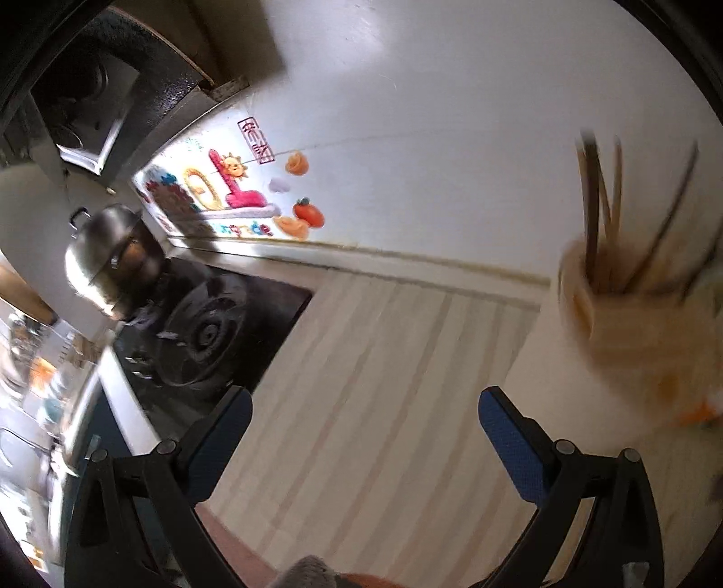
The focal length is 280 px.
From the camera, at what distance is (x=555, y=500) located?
0.139ft

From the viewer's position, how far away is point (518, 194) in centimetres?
22.3

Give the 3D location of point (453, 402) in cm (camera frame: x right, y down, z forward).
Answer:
(10.0, 10.8, 28.5)

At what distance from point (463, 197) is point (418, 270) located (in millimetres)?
134

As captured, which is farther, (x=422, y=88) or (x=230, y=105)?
(x=230, y=105)

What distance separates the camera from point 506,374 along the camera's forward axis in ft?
0.92

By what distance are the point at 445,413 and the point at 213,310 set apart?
422 mm

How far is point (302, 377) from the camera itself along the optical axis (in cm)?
36.2

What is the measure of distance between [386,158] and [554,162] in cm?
17.0

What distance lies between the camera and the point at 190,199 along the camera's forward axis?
519 mm

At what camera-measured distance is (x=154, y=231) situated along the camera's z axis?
2.452ft

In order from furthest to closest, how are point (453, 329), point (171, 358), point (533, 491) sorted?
point (171, 358) > point (453, 329) > point (533, 491)

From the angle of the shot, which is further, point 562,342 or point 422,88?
point 422,88

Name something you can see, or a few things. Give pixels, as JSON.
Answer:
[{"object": "beige holder", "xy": [633, 325]}]

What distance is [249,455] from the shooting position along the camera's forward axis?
313mm

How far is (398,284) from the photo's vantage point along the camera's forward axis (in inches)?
15.88

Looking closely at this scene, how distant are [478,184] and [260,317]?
1.253ft

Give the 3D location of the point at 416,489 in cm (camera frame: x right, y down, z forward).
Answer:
(5.5, 19.2, 24.1)
